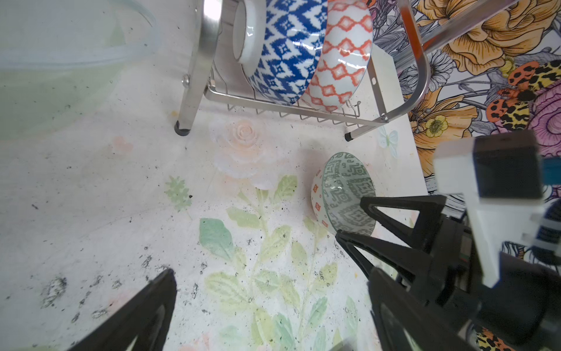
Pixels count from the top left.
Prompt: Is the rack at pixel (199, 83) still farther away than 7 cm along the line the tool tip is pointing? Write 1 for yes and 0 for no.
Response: 1

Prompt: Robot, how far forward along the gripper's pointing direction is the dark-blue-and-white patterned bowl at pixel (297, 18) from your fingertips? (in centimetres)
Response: 12.3 cm

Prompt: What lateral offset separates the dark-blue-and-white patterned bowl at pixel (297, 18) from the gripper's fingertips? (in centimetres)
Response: right 2.1 cm

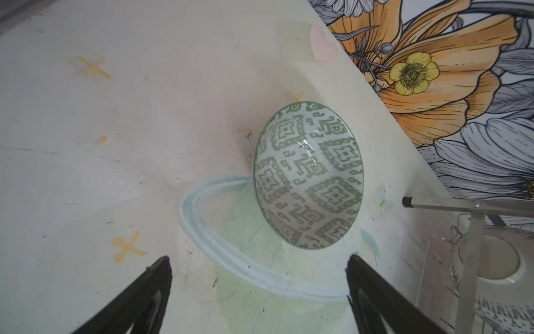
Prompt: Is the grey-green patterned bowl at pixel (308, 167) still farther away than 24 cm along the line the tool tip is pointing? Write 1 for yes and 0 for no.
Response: 0

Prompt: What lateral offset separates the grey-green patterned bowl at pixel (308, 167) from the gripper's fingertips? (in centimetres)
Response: right 5.8 cm

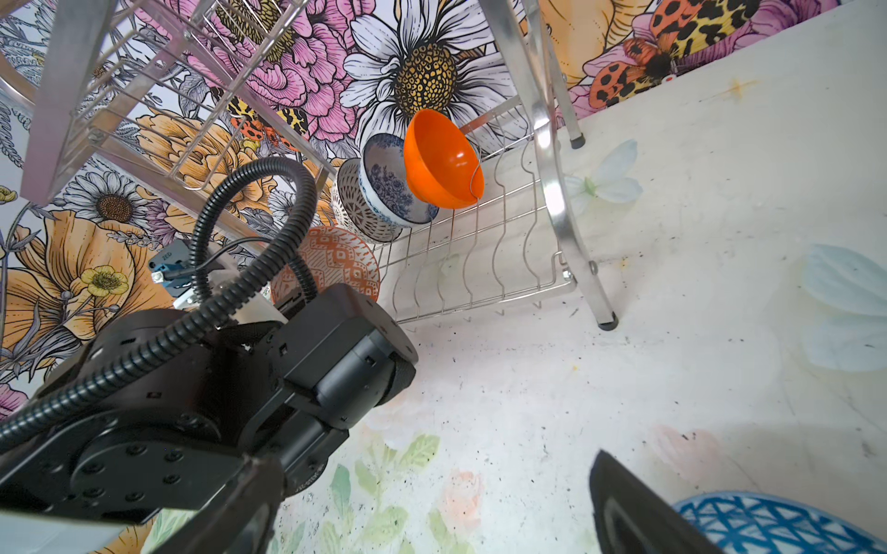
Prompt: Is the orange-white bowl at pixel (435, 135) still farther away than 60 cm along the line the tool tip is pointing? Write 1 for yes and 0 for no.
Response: 0

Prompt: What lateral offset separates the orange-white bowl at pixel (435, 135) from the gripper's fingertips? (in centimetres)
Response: right 0.6 cm

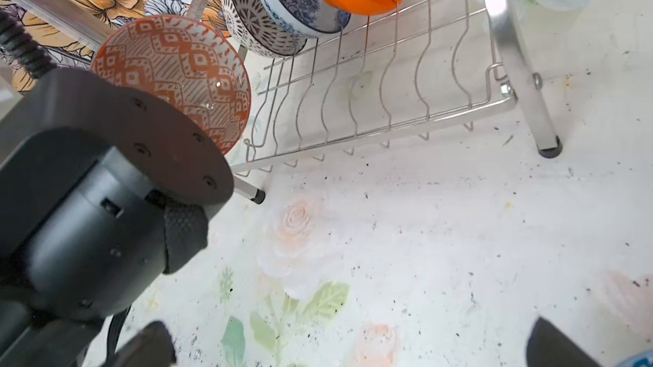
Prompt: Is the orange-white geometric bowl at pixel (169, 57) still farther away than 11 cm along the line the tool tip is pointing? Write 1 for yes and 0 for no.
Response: 1

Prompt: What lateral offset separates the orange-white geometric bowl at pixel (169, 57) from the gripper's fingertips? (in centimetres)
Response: left 14.8 cm

